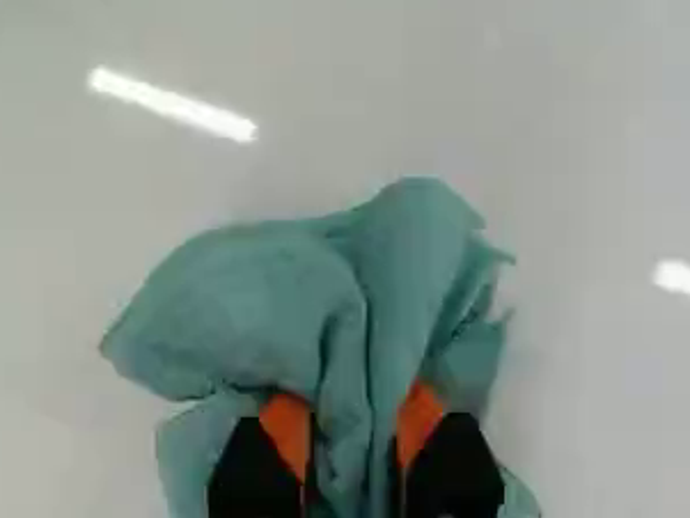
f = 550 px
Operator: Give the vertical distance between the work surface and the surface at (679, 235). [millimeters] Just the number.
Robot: 0
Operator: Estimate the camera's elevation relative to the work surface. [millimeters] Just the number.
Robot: 260
